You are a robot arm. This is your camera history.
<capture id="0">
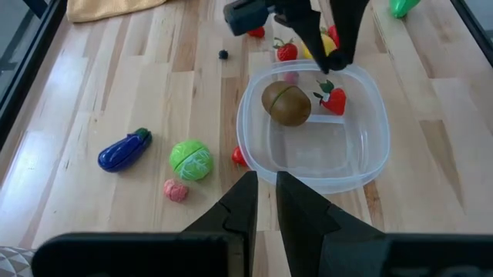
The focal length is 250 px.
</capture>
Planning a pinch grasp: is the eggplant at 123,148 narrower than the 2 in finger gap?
Yes
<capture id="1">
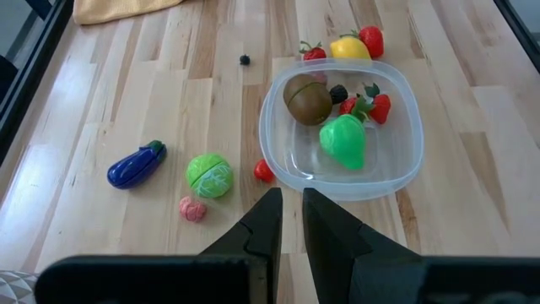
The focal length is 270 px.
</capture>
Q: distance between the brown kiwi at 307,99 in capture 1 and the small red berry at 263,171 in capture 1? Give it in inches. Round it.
4 in
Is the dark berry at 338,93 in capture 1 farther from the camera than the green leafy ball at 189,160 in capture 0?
Yes
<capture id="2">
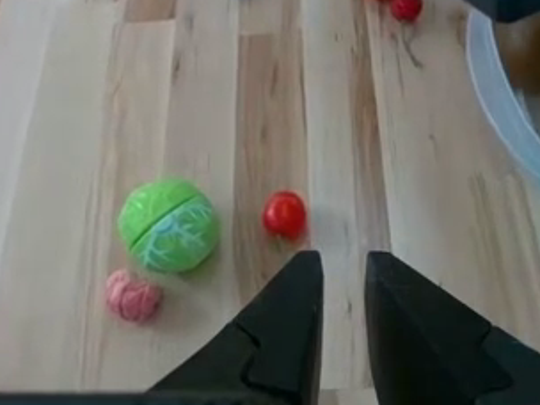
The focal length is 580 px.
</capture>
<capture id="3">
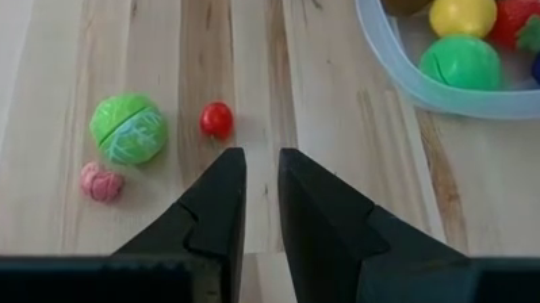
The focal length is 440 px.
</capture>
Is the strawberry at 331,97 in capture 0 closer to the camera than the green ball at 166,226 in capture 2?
No
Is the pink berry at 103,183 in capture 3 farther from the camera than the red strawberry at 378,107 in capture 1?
No
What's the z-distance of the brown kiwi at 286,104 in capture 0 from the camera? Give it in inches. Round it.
12 in
